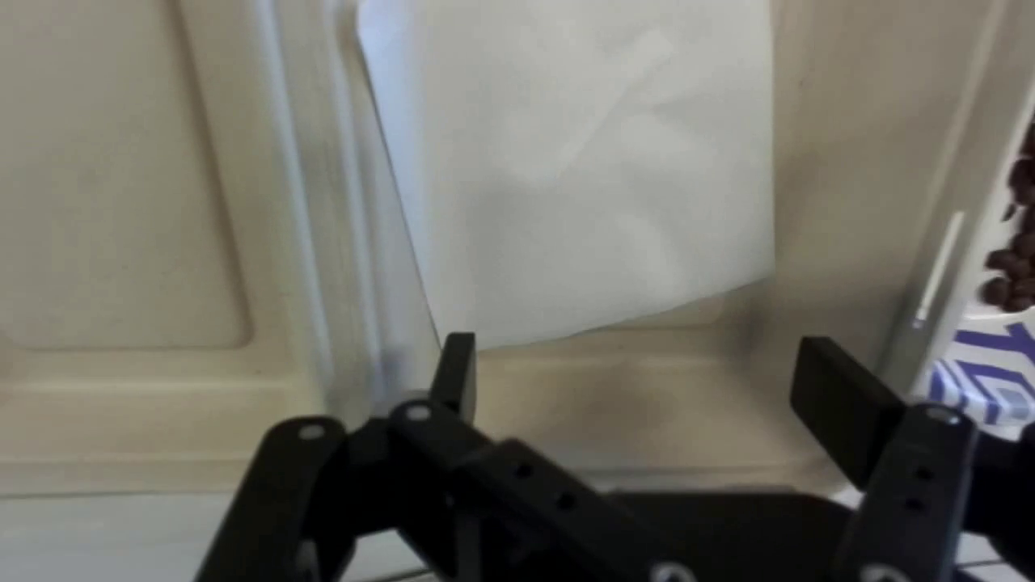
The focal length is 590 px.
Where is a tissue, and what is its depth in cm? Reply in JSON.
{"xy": [598, 178], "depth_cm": 18.3}
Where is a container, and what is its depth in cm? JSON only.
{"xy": [121, 242], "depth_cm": 17.9}
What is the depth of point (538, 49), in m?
0.163
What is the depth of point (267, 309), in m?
0.190
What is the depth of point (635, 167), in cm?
18.2
